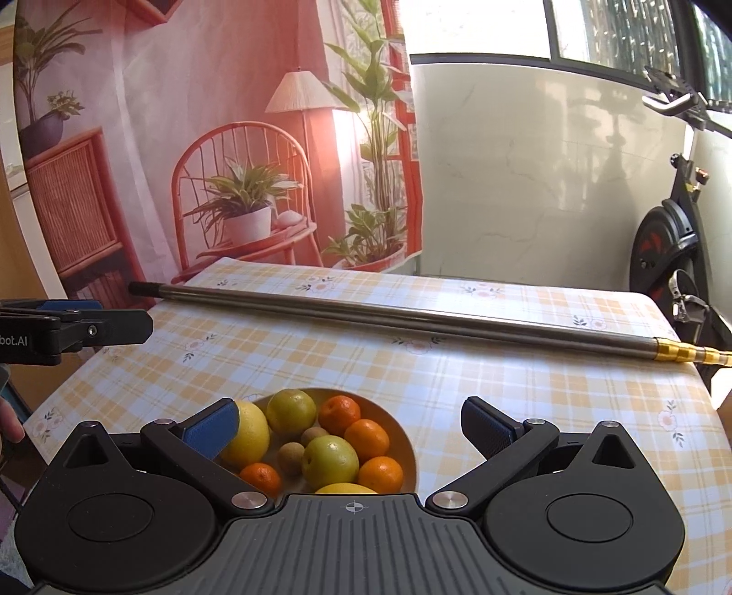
Let me check the distance from the big yellow citrus at 249,432 to the printed red backdrop at 183,137.
(A) 74.1 centimetres
(B) 40.9 centimetres
(C) 22.5 centimetres
(A) 74.1 centimetres

Which would the camera see as farther away: the green apple at 330,462 or the table at 548,402?
(A) the table
(B) the green apple
(A) the table

Of the printed red backdrop at 183,137 and the long steel pole at 389,318, which is a longer way from the camera?
(A) the printed red backdrop
(B) the long steel pole
(A) the printed red backdrop

What's the difference between how far pixel 635,331 is and how far the tan bowl at 408,446 is from the camera?
(A) 10.3 centimetres
(B) 7.1 centimetres
(C) 4.9 centimetres
(A) 10.3 centimetres

For this image, determine the depth of the big yellow citrus at 249,432.
(A) 27.5 centimetres
(B) 19.2 centimetres
(C) 39.6 centimetres
(D) 13.3 centimetres
(A) 27.5 centimetres

Which lies at the greater depth: pixel 293,224 or the green citrus at 292,410?
(A) the green citrus at 292,410
(B) pixel 293,224
(B) pixel 293,224

Give the depth of pixel 292,315 relative to the camera.
(A) 51.5 centimetres
(B) 28.9 centimetres
(A) 51.5 centimetres

Can you tell if pixel 477,172 is more than 50 centimetres away from the camera?
(A) Yes
(B) No
(A) Yes

